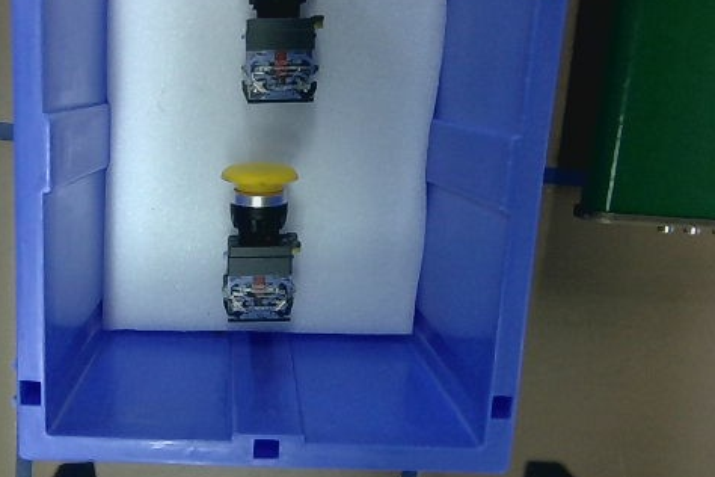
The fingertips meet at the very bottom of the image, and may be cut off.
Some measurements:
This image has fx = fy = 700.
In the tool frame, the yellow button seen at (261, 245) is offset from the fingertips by 14 mm to the left, 25 mm up and 194 mm forward.
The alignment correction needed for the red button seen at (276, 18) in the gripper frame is 7 mm to the left and 134 mm up.
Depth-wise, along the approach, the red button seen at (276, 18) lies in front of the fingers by 183 mm.
